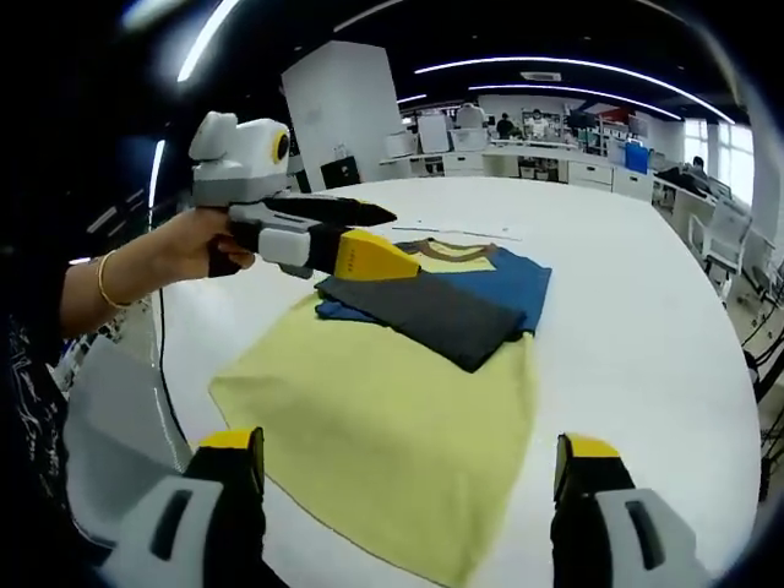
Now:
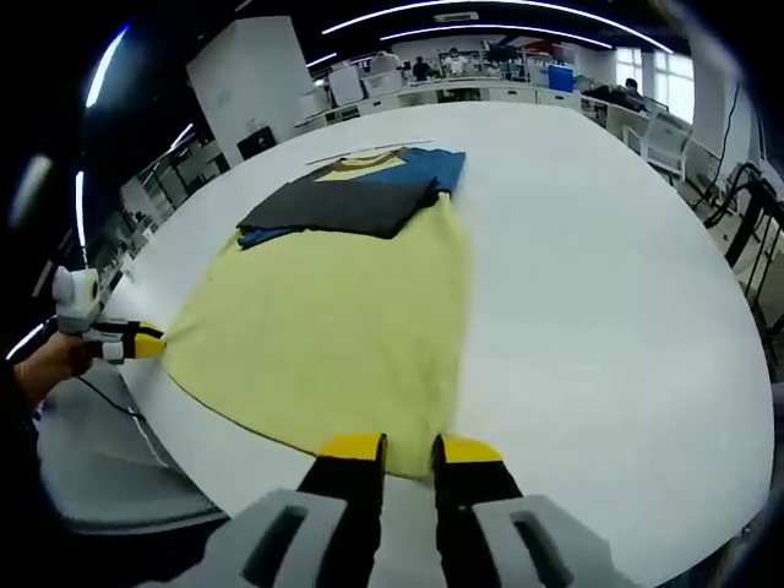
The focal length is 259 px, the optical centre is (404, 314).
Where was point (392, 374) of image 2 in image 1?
[448, 511]
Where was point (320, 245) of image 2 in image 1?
[399, 351]
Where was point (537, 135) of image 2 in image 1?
[618, 248]
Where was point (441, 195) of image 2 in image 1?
[526, 335]
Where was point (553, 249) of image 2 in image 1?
[607, 416]
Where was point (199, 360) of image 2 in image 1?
[260, 425]
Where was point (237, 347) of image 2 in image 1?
[305, 433]
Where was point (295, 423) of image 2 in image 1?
[356, 525]
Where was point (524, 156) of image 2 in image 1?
[605, 281]
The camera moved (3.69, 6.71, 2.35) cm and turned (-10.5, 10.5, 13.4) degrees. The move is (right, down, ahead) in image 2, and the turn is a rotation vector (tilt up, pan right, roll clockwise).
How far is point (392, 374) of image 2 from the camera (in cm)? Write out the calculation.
In image 1: (448, 511)
Lens distortion: too large to triangulate
Estimated depth ≈ 14.3 cm
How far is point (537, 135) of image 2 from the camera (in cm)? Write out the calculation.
In image 1: (618, 248)
Lens distortion: too large to triangulate
Estimated depth ≈ 36.1 cm
